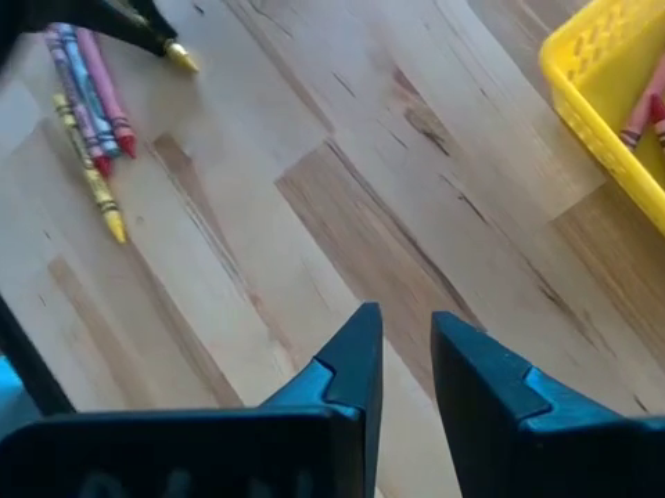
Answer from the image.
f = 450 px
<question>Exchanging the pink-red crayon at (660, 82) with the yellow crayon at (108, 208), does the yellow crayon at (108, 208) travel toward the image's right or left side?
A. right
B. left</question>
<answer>A</answer>
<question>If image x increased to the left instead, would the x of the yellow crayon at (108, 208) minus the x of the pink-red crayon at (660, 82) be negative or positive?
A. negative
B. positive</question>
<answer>B</answer>
